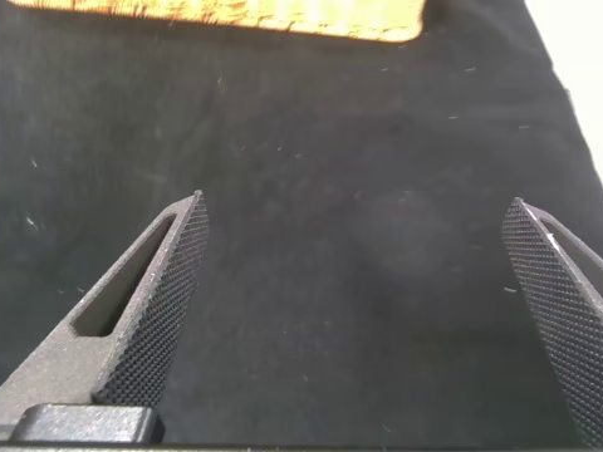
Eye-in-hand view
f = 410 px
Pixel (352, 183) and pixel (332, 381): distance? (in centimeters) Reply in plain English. Pixel (352, 183) and pixel (332, 381) are 14.6 centimeters apart.
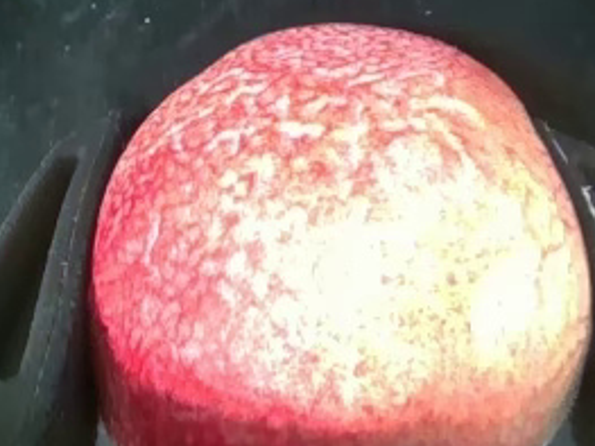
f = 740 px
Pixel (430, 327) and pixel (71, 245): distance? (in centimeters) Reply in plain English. Pixel (430, 327) and pixel (71, 245) are 4.4 centimeters apart.
